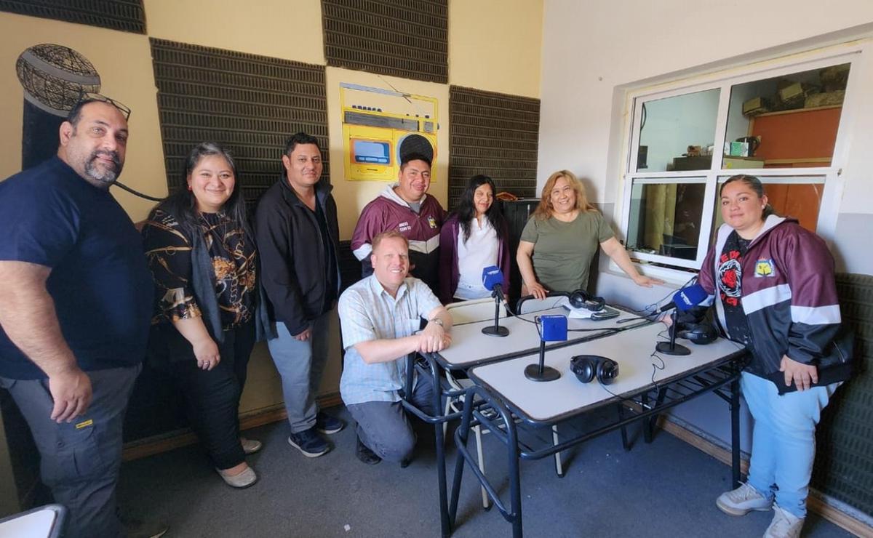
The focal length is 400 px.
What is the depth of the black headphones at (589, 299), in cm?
216.6
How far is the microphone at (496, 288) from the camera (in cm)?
190.0
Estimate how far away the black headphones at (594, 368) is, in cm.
140.9
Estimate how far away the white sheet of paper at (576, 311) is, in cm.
215.0
